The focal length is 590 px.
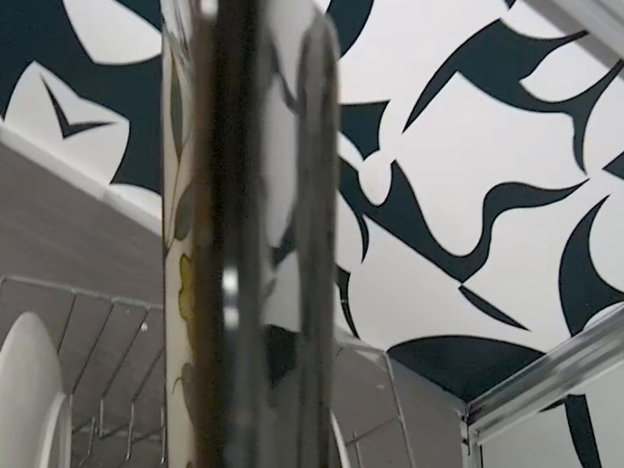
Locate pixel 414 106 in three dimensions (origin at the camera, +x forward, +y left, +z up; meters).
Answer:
(0.546, -0.092, 0.110)

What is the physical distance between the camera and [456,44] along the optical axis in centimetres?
50.6

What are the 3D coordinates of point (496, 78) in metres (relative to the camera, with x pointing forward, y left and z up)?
(0.518, -0.158, 0.127)

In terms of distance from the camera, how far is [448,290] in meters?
0.673

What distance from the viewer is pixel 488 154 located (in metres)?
0.565

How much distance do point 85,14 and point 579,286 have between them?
22.10 inches

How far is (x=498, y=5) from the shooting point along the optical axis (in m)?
0.480

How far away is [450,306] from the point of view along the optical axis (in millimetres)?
687

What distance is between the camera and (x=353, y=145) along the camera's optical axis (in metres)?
0.577

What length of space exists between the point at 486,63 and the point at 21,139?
18.51 inches

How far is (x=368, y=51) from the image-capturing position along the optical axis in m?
0.519

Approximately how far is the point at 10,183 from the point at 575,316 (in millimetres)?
608

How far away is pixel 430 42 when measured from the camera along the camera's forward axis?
507mm

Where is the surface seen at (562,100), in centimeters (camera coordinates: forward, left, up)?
(52.2, -21.6, 10.9)

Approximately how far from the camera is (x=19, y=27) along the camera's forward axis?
54.2 centimetres
